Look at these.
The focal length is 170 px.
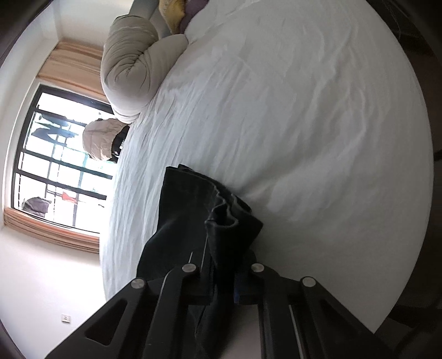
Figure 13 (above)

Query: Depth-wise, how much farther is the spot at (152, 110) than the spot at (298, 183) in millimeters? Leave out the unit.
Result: 513
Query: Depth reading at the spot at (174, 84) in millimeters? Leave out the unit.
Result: 477
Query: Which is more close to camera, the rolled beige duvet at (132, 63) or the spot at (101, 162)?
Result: rolled beige duvet at (132, 63)
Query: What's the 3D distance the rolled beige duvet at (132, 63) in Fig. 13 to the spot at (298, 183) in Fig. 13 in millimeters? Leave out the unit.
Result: 914
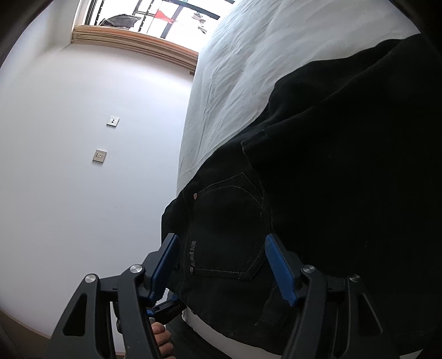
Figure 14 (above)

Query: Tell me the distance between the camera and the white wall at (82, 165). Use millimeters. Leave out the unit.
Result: 834
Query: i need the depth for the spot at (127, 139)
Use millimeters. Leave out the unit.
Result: 1098
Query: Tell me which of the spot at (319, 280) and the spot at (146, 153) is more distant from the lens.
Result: spot at (146, 153)
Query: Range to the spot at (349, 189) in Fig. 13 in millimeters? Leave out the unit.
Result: 80
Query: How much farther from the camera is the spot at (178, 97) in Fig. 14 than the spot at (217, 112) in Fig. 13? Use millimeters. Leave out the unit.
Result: 1378
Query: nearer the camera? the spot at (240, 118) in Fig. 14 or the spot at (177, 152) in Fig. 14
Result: spot at (240, 118) in Fig. 14
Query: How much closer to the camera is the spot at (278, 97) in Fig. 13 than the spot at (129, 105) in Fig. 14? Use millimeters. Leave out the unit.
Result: 1057
